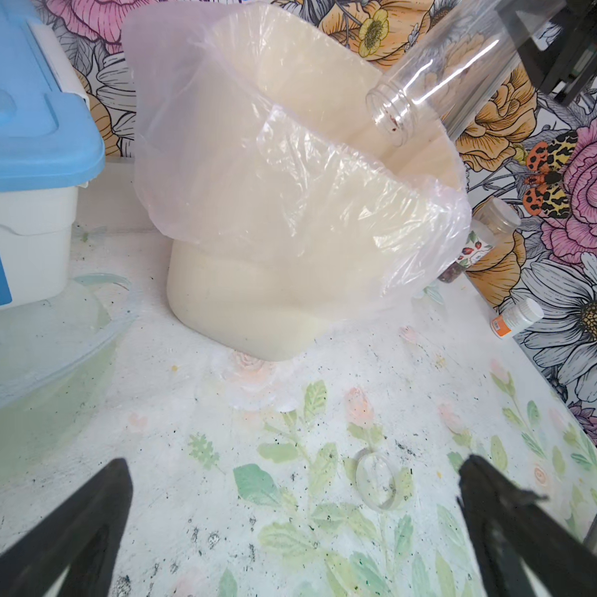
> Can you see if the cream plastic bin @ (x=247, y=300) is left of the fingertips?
Yes
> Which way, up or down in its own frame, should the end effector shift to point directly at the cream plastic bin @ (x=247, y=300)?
The gripper should go down.
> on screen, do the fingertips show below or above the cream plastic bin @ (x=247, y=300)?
In the picture, the fingertips are below the cream plastic bin @ (x=247, y=300).
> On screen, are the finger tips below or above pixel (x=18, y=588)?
In the photo, the finger tips are above pixel (x=18, y=588).
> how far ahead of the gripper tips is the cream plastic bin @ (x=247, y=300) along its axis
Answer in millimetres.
214 mm in the pointing direction.
